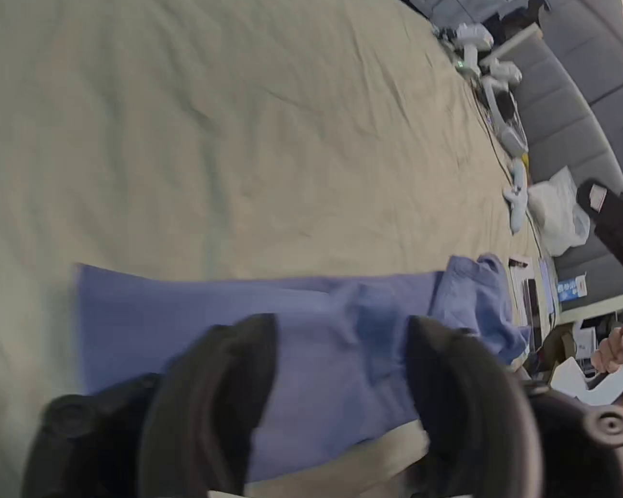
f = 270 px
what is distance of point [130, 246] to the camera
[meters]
0.150 m
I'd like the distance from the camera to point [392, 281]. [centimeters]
25.7 cm
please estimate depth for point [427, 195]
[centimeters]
33.6 cm
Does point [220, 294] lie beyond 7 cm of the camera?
yes
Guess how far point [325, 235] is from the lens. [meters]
0.231 m
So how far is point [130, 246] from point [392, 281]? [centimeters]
22.1 cm
